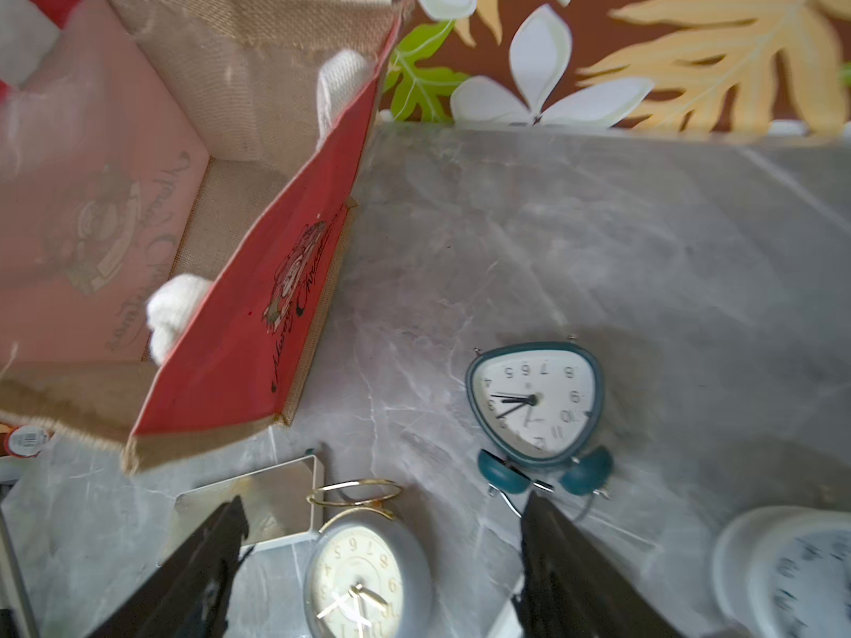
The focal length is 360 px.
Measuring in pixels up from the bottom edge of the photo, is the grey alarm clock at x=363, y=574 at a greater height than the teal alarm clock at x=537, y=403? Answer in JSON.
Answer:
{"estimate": "no"}
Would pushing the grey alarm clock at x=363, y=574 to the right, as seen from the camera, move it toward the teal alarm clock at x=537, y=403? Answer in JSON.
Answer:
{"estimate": "yes"}
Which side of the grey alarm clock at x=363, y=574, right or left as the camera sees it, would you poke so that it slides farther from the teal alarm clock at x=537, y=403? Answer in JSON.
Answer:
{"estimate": "right"}
